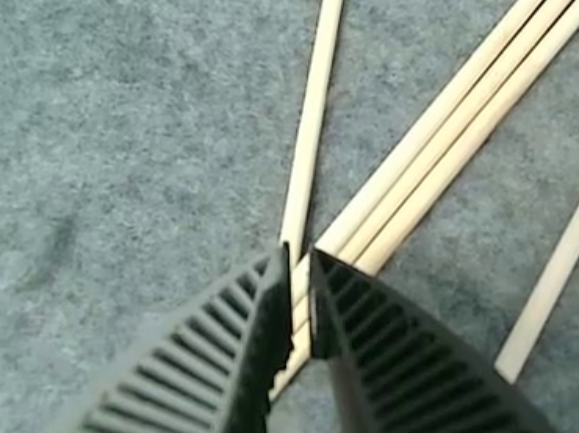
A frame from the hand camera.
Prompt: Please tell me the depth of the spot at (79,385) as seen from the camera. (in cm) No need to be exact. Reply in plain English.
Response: The spot at (79,385) is at a depth of 17 cm.

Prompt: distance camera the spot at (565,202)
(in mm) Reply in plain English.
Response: Looking through the camera, the spot at (565,202) is about 176 mm away.

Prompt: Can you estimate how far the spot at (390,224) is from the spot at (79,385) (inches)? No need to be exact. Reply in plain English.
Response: Going straight from the spot at (79,385) to the spot at (390,224) covers 3 in.

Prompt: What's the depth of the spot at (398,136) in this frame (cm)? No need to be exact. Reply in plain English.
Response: From where the picture was taken, the spot at (398,136) is about 19 cm away.

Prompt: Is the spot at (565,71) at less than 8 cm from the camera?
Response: Nope

